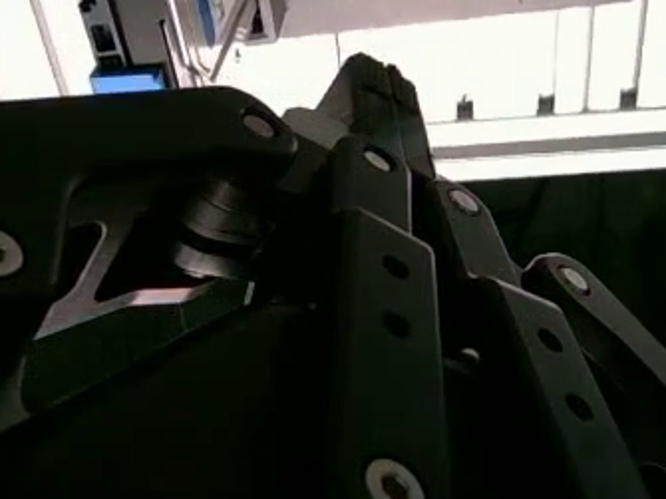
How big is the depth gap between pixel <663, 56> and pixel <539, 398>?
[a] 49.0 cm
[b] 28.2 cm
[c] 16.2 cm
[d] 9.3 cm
b
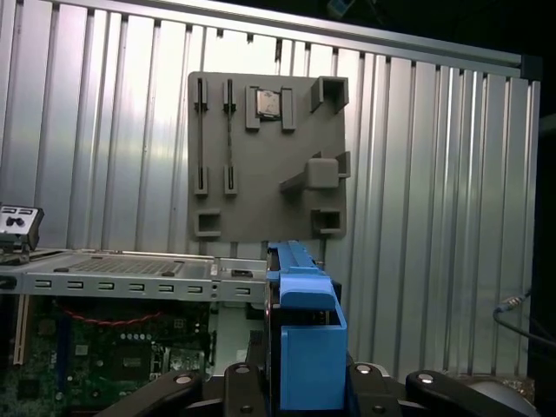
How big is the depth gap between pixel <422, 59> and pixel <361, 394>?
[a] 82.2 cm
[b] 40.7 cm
b
